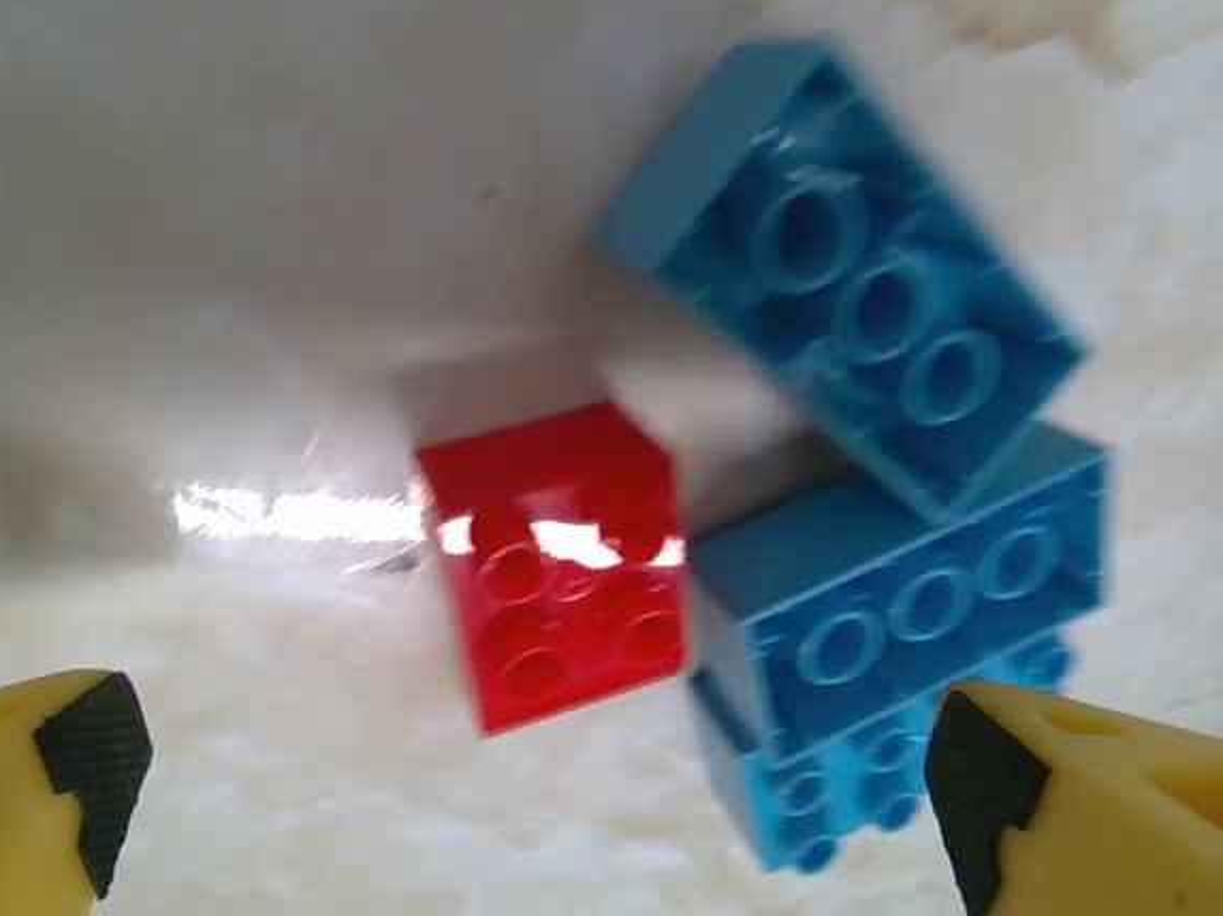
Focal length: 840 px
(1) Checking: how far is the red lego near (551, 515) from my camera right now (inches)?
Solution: 4.1
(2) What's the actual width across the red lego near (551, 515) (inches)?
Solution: 1.2
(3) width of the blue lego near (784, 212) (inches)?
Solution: 1.2
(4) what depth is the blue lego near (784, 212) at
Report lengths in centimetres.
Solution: 10.1
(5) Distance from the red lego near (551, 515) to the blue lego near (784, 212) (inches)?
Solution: 1.8
